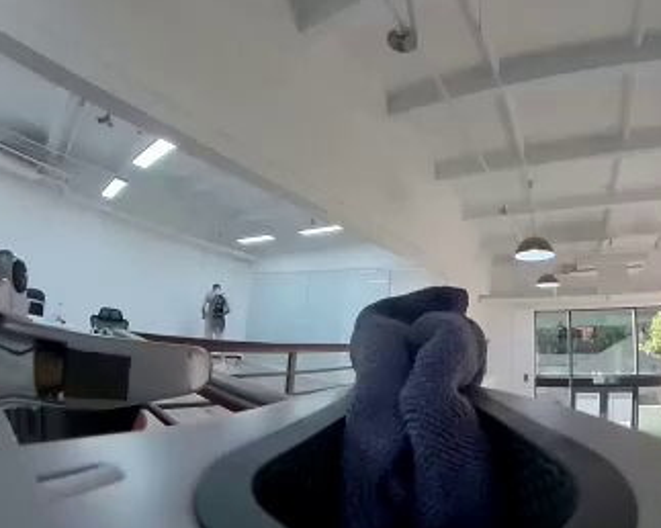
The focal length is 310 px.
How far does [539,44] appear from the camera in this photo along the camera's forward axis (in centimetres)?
192.9

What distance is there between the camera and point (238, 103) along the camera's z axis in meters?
2.005

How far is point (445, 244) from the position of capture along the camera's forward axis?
15.514ft

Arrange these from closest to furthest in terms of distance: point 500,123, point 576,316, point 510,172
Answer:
point 500,123 → point 510,172 → point 576,316

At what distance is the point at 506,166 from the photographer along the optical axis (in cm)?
352.6

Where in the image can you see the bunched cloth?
(418, 436)

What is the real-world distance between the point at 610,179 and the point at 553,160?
4.245 feet

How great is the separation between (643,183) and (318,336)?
6.422m

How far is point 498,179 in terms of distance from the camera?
13.542 ft

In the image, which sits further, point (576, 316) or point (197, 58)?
point (576, 316)

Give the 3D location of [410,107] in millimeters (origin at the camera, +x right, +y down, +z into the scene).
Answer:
(801, -1715, 3045)

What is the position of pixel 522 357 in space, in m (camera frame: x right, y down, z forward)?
(4.189, 2.205, 5.900)

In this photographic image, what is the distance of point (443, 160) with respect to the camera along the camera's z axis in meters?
4.163

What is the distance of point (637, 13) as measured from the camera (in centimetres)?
116.8

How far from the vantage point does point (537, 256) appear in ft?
10.058

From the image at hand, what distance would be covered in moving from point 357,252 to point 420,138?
292.2 cm

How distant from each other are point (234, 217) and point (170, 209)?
130.3 centimetres

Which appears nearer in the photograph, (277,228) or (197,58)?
(197,58)
